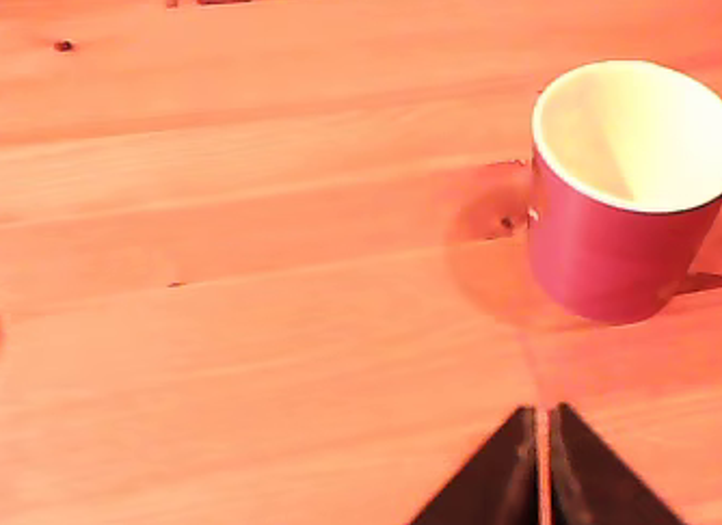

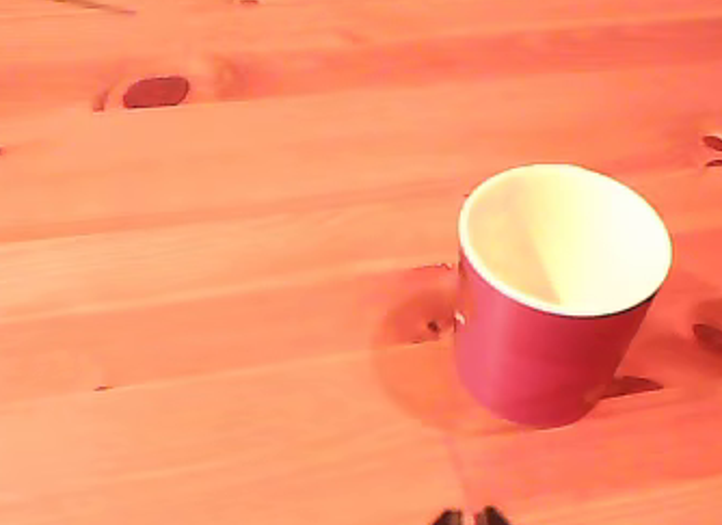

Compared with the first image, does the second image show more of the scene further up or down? Up
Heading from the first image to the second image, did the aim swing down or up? Up
